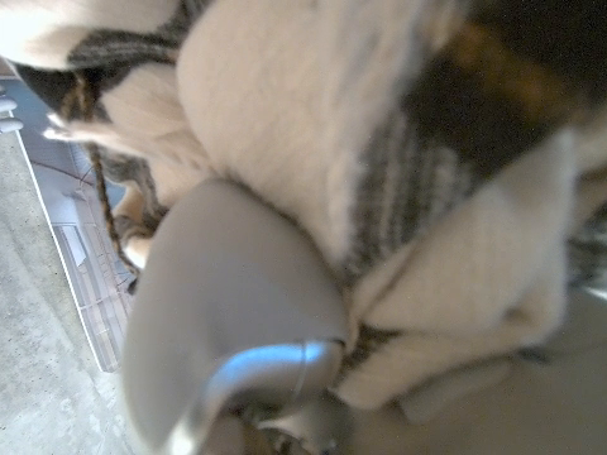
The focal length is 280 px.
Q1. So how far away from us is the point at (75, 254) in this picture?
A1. Close to 77.1 cm.

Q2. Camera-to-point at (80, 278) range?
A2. About 78.6 cm from the camera.

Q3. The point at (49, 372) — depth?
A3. Roughly 75.5 cm from the viewpoint.

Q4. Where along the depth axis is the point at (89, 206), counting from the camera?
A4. Maybe 77.5 cm.

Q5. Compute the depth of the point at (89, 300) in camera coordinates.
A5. Around 80.9 cm.

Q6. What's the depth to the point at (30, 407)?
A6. 70.5 cm, roughly.

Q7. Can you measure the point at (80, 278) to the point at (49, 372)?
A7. 26.9 cm or so.

